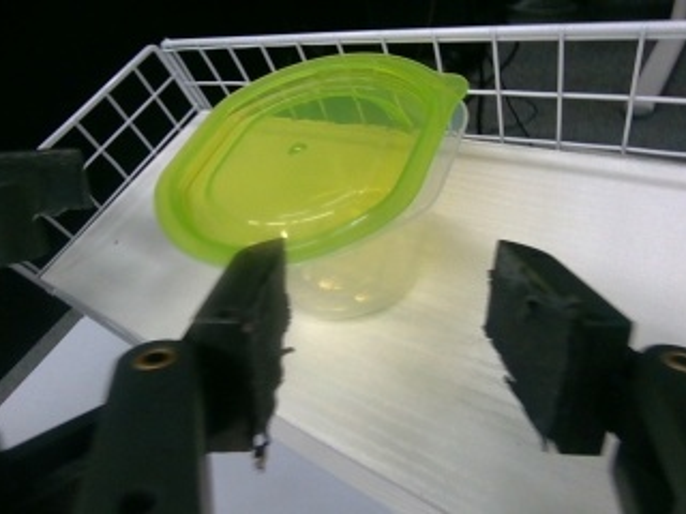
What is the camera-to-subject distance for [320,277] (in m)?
0.197

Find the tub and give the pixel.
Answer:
(311,170)

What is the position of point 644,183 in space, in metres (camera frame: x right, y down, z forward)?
(0.118, -0.029, 0.181)

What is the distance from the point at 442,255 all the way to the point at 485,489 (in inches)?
3.47

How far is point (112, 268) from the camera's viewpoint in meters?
0.256

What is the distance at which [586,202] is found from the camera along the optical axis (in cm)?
18.6

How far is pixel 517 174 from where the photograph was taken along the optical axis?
0.205 m

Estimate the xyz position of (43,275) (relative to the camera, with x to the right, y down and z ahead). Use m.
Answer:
(-0.176, 0.011, 0.273)

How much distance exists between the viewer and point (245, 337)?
7.1 centimetres

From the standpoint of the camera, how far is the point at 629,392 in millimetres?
69

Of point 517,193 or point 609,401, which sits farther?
point 517,193

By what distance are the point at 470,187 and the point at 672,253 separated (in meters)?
0.081

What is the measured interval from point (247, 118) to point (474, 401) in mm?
147

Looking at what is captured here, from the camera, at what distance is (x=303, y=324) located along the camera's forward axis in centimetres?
19.1

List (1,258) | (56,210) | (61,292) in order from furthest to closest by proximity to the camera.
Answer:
(61,292), (56,210), (1,258)

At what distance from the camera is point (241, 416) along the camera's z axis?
0.077 meters

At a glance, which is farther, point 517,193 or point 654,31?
point 517,193

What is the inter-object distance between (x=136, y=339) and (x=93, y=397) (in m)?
0.306
